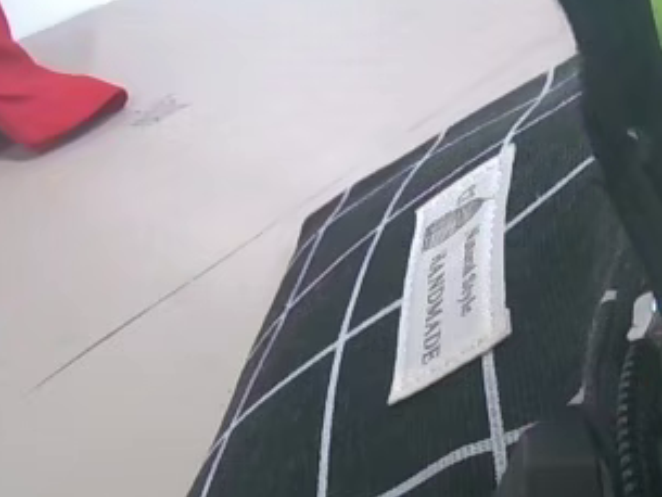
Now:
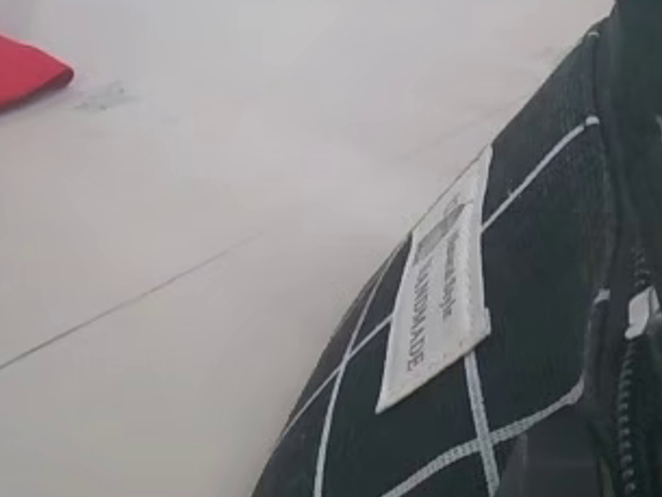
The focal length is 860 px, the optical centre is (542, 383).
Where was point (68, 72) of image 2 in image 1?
[122, 94]
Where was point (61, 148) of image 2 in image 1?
[120, 162]
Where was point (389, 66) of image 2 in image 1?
[425, 28]
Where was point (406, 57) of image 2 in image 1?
[442, 17]
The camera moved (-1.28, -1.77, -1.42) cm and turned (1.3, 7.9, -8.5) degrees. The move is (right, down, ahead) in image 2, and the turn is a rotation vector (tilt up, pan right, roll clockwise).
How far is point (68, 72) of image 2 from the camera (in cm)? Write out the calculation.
In image 1: (122, 94)
Lens distortion: too large to triangulate
Estimated depth: about 40.0 cm
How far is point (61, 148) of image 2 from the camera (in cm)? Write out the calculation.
In image 1: (120, 162)
Lens distortion: too large to triangulate
Estimated depth: about 35.0 cm
